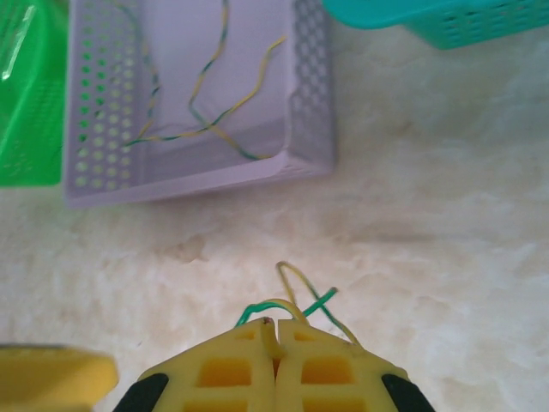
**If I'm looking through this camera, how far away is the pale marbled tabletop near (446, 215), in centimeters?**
21.5 centimeters

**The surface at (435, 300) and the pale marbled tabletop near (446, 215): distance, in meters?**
0.055 meters

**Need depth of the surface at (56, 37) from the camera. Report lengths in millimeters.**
347 millimeters

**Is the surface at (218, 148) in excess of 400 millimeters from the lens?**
no

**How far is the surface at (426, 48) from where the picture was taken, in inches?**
9.1 inches

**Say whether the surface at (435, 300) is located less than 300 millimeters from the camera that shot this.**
yes

